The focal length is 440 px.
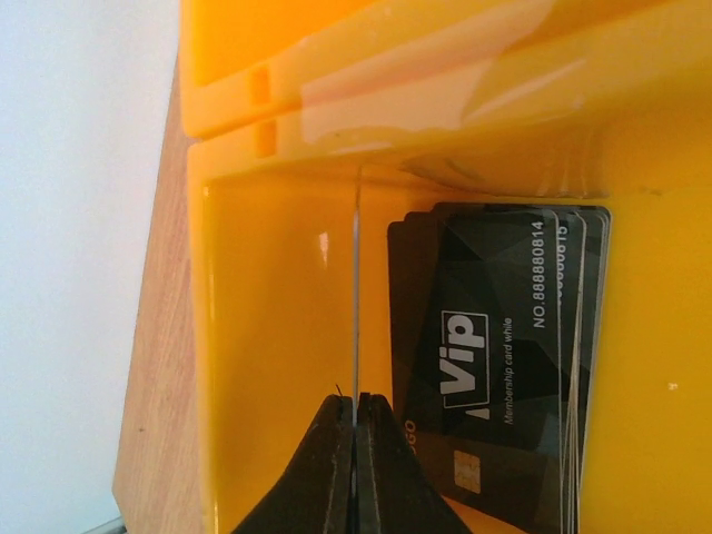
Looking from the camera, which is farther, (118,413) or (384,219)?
(118,413)

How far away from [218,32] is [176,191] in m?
0.210

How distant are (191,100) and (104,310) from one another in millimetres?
296

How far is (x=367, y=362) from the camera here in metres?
0.133

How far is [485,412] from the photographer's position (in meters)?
0.120

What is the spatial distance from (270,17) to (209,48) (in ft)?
0.066

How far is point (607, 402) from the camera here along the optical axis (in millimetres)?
113

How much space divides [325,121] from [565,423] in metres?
0.093

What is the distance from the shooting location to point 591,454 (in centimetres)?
11.6

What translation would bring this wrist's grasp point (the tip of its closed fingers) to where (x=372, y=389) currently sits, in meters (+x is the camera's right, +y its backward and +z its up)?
(0.005, -0.039, -0.005)

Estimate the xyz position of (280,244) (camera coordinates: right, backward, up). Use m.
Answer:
(-0.018, -0.107, 0.005)

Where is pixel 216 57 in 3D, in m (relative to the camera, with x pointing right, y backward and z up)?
(-0.031, -0.099, 0.047)

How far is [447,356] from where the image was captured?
0.127 meters

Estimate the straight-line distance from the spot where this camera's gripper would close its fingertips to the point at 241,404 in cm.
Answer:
2.9

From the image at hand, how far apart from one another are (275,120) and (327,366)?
71 millimetres

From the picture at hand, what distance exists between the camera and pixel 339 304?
0.407 feet

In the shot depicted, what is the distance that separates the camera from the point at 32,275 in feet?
0.956

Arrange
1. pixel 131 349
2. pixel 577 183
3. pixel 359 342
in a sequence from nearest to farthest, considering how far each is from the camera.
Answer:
1. pixel 577 183
2. pixel 359 342
3. pixel 131 349

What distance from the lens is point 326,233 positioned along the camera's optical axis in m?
0.117

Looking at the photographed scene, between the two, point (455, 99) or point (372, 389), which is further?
point (372, 389)

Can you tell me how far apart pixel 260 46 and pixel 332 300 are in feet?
0.222

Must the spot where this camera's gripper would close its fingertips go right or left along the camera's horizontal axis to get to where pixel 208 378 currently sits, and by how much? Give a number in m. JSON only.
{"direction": "left", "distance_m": 0.034}

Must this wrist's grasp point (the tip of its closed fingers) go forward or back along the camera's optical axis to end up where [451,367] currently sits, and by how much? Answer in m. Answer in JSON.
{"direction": "forward", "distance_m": 0.031}

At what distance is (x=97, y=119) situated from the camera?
10.67 inches

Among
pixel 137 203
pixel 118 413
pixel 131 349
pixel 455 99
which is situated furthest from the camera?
pixel 118 413

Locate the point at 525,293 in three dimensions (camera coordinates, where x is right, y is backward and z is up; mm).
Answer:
(45, -112, -8)

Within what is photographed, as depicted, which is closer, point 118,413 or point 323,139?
point 323,139
